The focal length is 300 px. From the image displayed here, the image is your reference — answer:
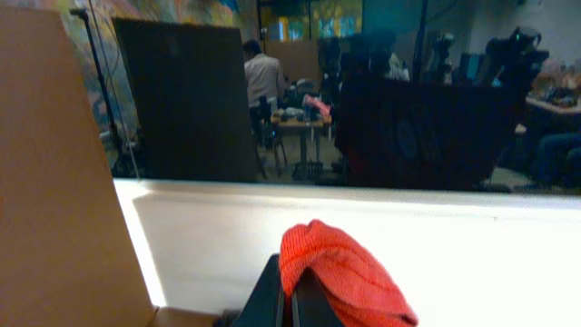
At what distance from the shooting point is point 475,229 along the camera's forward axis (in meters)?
0.566

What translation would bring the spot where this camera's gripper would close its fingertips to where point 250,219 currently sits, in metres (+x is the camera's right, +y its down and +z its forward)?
(-0.092, 0.091, 0.574)

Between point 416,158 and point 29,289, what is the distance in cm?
75.9

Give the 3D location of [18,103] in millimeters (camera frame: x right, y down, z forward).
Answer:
(-442, -99, 474)

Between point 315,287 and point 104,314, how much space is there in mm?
796

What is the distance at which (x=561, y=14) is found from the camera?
54.0 cm

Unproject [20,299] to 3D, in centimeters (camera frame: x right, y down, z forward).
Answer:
(-45.7, 22.8, 49.4)

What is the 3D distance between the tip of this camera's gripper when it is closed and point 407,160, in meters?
0.583

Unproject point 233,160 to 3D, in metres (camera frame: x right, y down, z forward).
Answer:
(-0.152, -0.010, 0.780)

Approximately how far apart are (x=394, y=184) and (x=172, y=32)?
2.043 ft

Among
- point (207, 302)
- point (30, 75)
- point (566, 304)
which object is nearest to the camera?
point (30, 75)

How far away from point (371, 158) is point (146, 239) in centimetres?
60.0

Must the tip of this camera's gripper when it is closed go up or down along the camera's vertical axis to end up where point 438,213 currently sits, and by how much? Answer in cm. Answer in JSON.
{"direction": "down", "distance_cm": 6.3}

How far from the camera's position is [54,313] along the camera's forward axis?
54.9 cm

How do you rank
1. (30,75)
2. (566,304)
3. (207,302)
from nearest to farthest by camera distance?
(30,75) < (566,304) < (207,302)

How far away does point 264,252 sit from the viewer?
69.7cm

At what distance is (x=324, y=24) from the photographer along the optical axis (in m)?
0.717

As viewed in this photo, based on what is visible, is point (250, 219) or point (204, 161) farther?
point (204, 161)

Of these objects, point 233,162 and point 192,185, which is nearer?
point 192,185

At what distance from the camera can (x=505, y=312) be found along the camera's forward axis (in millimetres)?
622

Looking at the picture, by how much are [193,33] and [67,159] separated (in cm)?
39.4

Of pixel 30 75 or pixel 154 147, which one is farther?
pixel 154 147

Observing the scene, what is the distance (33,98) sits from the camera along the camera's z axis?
0.494m

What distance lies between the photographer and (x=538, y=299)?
0.594 meters

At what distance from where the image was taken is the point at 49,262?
53.6 centimetres

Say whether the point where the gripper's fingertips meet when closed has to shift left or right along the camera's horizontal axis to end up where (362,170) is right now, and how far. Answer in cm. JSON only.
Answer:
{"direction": "right", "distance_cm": 16.0}

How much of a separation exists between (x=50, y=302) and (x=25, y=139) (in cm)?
30.1
